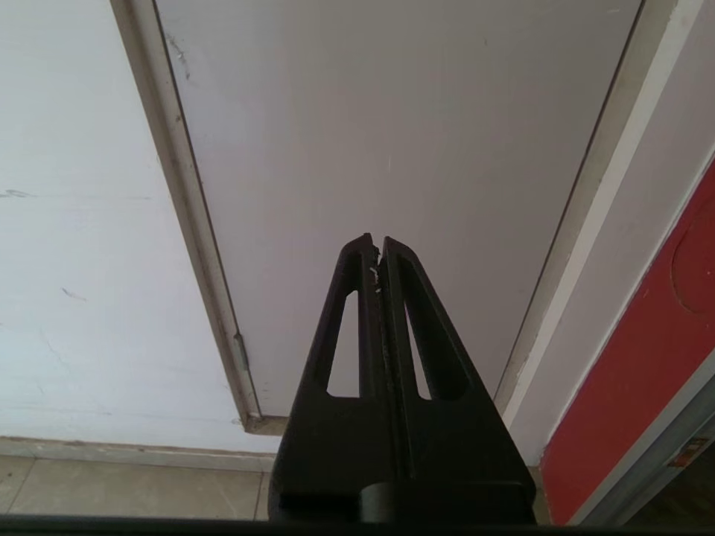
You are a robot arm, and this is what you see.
(1) Need depth of the white panel at pixel (378, 111) from the camera. (Unit: centimeters)
Solution: ~58.0 centimetres
(2) Need depth of the surface at (100, 86) from the camera. (Unit: centimeters)
Solution: ~53.7 centimetres
(3) Need depth of the surface at (126, 374) from the camera. (Unit: centimeters)
Solution: ~94.2 centimetres
(4) Need depth of the surface at (337, 187) from the camera. (Unit: centimeters)
Solution: ~65.8 centimetres
(5) Need depth of the surface at (118, 111) from the camera. (Unit: centimeters)
Solution: ~55.8 centimetres
(6) Need depth of the surface at (407, 76) from the camera. (Unit: centimeters)
Solution: ~55.1 centimetres
